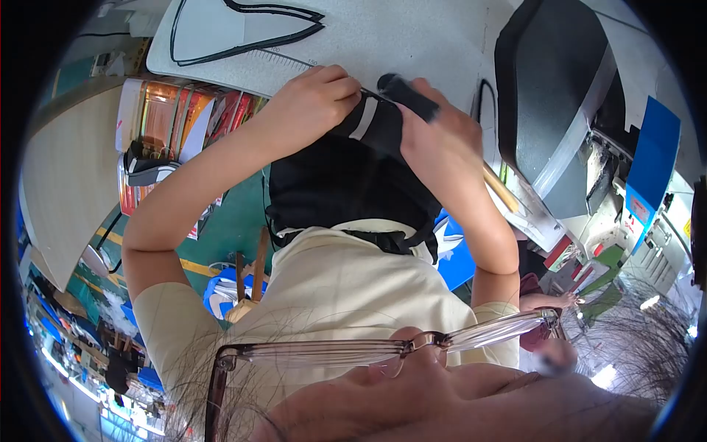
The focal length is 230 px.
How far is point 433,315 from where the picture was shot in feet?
0.732

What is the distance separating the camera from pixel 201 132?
40.5 cm

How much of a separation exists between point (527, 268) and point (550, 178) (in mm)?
1363

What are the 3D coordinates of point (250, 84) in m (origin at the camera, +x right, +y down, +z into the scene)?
(-0.137, -0.182, 0.206)

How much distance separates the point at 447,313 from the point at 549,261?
2.652 ft

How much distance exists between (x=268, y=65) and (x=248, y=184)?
0.934m

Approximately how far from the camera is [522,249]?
108.2 cm

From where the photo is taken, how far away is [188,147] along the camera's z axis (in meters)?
0.415

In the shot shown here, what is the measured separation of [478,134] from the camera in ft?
0.605

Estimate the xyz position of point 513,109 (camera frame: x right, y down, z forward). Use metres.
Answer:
(0.106, -0.087, 0.115)

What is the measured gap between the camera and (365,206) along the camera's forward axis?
0.349 m

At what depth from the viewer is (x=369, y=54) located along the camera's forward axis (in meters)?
0.215

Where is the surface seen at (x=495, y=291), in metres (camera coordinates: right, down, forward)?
(0.190, 0.083, 0.277)

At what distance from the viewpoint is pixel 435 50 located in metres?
0.216

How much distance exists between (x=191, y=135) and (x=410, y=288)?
0.588 metres

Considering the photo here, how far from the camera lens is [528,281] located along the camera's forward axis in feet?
3.485
